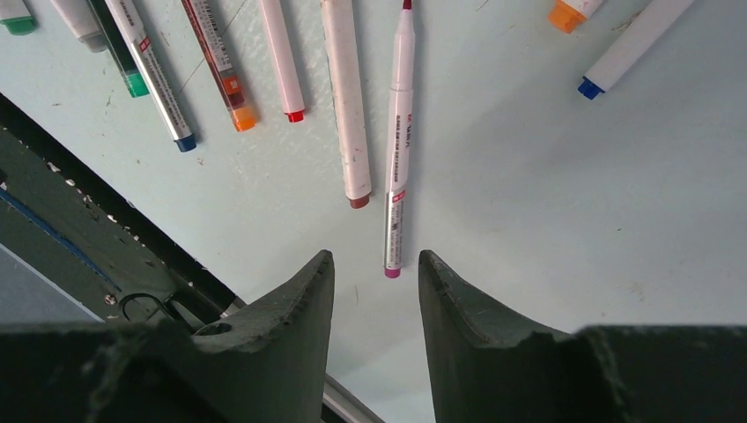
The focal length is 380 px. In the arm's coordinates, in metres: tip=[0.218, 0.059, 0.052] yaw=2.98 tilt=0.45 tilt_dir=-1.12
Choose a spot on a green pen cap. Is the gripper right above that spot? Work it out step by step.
Green pen cap: pixel (22, 25)
Going straight down, the gripper lands at: (398, 207)
Gap right in the image ≈ -0.190 m
Gap up in the image ≈ 0.080 m
Image right, in the arm's axes = (cos(yaw), sin(yaw)) = (cos(2.98), sin(2.98)) = (-0.987, 0.161)
Image up, in the arm's axes = (-sin(yaw), cos(yaw)) = (-0.161, -0.987)
Move = gap right * image right + gap up * image up = -0.190 * (-0.987, 0.161) + 0.080 * (-0.161, -0.987) = (0.175, -0.110) m
Target = tip + move = (0.218, 0.059) + (0.175, -0.110) = (0.393, -0.051) m
Length of the move = sqrt(0.175^2 + (-0.110)^2) = 0.207 m
Lined up (within 0.02 m)? 0.207 >= 0.02, so no
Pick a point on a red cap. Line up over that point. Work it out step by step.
Red cap: pixel (297, 115)
Going straight down, the gripper lands at: (398, 207)
Gap right in the image ≈ -0.048 m
Gap up in the image ≈ 0.043 m
Image right, in the arm's axes = (cos(yaw), sin(yaw)) = (cos(2.98), sin(2.98)) = (-0.987, 0.161)
Image up, in the arm's axes = (-sin(yaw), cos(yaw)) = (-0.161, -0.987)
Move = gap right * image right + gap up * image up = -0.048 * (-0.987, 0.161) + 0.043 * (-0.161, -0.987) = (0.040, -0.050) m
Target = tip + move = (0.218, 0.059) + (0.040, -0.050) = (0.258, 0.009) m
Length of the move = sqrt(0.040^2 + (-0.050)^2) = 0.064 m
Lined up already (within 0.02 m)? 0.064 >= 0.02, so no
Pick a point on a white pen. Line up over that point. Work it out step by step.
White pen: pixel (338, 24)
Going straight down, the gripper lands at: (398, 207)
Gap right in the image ≈ -0.023 m
Gap up in the image ≈ 0.080 m
Image right, in the arm's axes = (cos(yaw), sin(yaw)) = (cos(2.98), sin(2.98)) = (-0.987, 0.161)
Image up, in the arm's axes = (-sin(yaw), cos(yaw)) = (-0.161, -0.987)
Move = gap right * image right + gap up * image up = -0.023 * (-0.987, 0.161) + 0.080 * (-0.161, -0.987) = (0.010, -0.083) m
Target = tip + move = (0.218, 0.059) + (0.010, -0.083) = (0.228, -0.024) m
Length of the move = sqrt(0.010^2 + (-0.083)^2) = 0.084 m
Lined up already (within 0.02 m)? 0.084 >= 0.02, so no
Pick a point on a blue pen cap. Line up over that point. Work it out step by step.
Blue pen cap: pixel (589, 90)
Going straight down, the gripper lands at: (398, 207)
Gap right in the image ≈ 0.070 m
Gap up in the image ≈ 0.059 m
Image right, in the arm's axes = (cos(yaw), sin(yaw)) = (cos(2.98), sin(2.98)) = (-0.987, 0.161)
Image up, in the arm's axes = (-sin(yaw), cos(yaw)) = (-0.161, -0.987)
Move = gap right * image right + gap up * image up = 0.070 * (-0.987, 0.161) + 0.059 * (-0.161, -0.987) = (-0.079, -0.047) m
Target = tip + move = (0.218, 0.059) + (-0.079, -0.047) = (0.139, 0.012) m
Length of the move = sqrt((-0.079)^2 + (-0.047)^2) = 0.092 m
Lined up already (within 0.02 m)? 0.092 >= 0.02, so no
